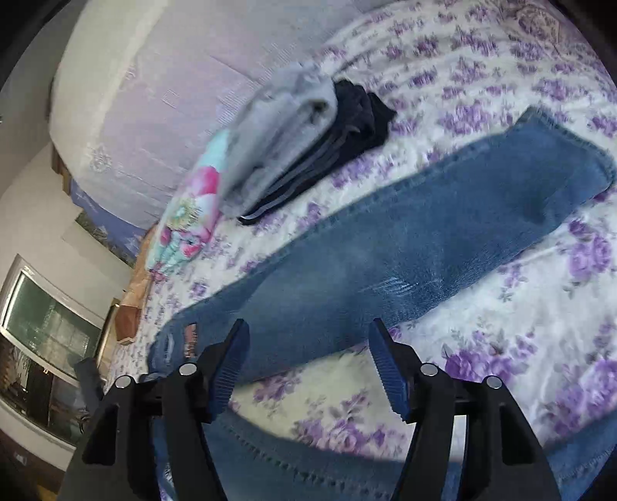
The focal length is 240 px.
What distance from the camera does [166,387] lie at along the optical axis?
61mm

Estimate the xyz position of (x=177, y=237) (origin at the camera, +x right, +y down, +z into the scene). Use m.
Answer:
(-0.311, -0.059, 0.495)

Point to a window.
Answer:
(42, 324)

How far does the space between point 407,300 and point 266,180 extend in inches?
10.34

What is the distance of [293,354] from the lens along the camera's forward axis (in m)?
0.187

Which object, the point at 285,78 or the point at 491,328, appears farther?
the point at 285,78

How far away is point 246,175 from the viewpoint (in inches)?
12.82

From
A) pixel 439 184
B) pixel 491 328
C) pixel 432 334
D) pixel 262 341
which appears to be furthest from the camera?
pixel 262 341

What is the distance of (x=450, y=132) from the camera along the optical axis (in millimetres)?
205

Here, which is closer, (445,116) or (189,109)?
(445,116)

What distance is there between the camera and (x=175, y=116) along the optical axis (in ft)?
1.981

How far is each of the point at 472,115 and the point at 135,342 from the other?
101.1 centimetres

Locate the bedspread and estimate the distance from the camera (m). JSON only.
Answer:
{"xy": [501, 347], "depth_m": 0.097}

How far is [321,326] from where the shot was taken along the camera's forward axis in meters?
0.179

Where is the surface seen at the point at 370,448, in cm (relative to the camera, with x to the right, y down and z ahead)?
(3.8, 11.5, 11.1)

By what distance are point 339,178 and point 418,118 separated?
0.476ft

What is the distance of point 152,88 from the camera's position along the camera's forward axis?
1.644 feet

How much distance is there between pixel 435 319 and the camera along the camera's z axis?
136mm

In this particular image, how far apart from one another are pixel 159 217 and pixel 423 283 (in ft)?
4.162

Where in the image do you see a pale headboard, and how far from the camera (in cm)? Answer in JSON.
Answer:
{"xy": [154, 116], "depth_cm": 59.0}
